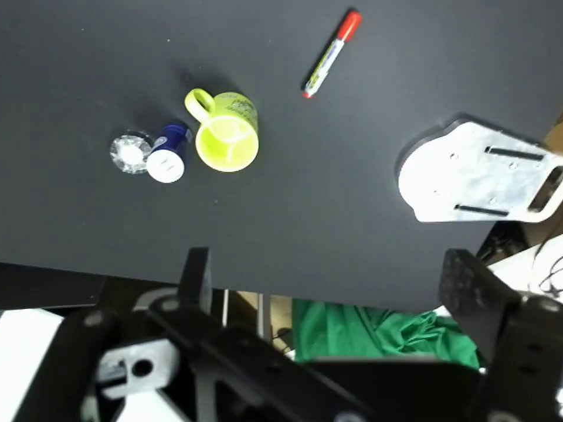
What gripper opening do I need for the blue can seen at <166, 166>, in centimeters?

About 4.6 centimeters.

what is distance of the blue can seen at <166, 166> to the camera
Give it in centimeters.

About 61.4 centimeters.

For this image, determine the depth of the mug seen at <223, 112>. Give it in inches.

About 23.8 inches.

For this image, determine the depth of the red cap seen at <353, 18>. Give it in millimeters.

About 588 millimeters.

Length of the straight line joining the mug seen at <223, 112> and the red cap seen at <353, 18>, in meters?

About 0.218 meters.

